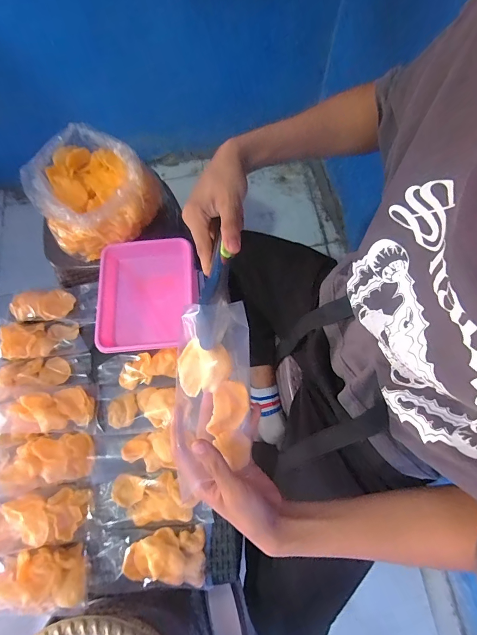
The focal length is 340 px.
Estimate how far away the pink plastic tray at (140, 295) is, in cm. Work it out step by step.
Endpoints: (144, 240), (144, 351)
Physical size ~ 21.8 cm
Size in pixels = 351 - 240 = 111 px
Distance = focal length * physical size / size in pixels = 340 * 21.8 / 111 = 66.8 cm
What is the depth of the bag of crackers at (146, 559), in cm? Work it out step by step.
Endpoints: (88, 563), (205, 556)
Physical size ~ 18.6 cm
Size in pixels = sqrt((205 - 88)**2 + (563 - 556)**2) = 117 px
Distance = focal length * physical size / size in pixels = 340 * 18.6 / 117 = 54.1 cm
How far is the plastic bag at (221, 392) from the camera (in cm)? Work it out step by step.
Endpoints: (233, 303), (233, 470)
Physical size ~ 17.9 cm
Size in pixels = 470 - 303 = 167 px
Distance = focal length * physical size / size in pixels = 340 * 17.9 / 167 = 36.4 cm
